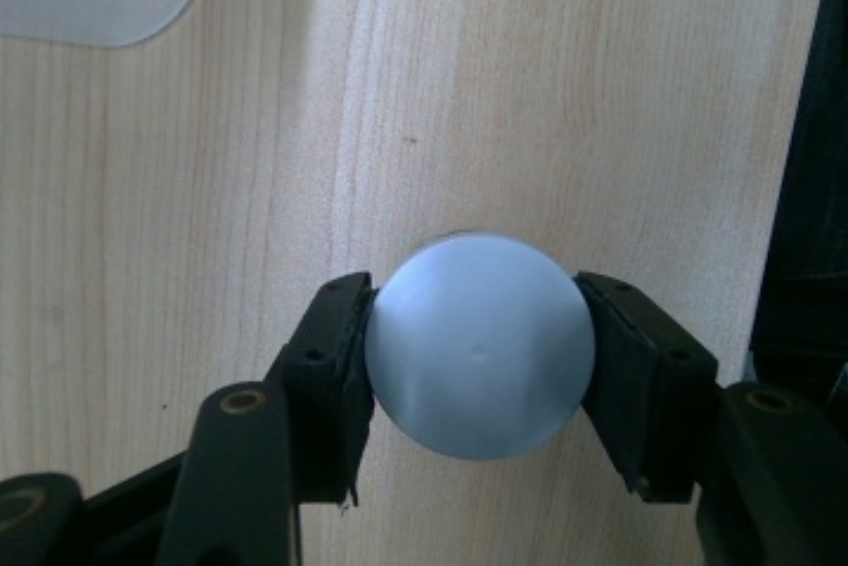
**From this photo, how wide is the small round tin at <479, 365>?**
The true width of the small round tin at <479, 365> is 3.9 cm.

